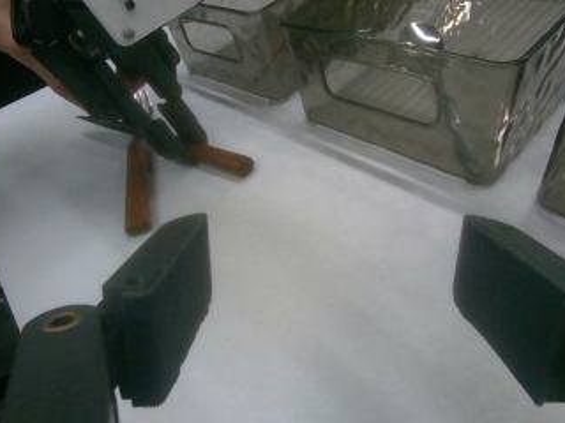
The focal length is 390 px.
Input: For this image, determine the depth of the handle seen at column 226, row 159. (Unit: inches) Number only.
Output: 10.8
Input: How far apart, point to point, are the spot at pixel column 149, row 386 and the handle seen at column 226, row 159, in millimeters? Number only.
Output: 218
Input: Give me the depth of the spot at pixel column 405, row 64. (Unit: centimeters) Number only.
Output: 19.7
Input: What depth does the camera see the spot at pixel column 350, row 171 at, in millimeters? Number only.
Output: 252
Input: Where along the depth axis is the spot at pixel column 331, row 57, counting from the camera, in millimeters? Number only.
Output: 233
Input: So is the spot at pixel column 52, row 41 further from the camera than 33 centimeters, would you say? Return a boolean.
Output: false
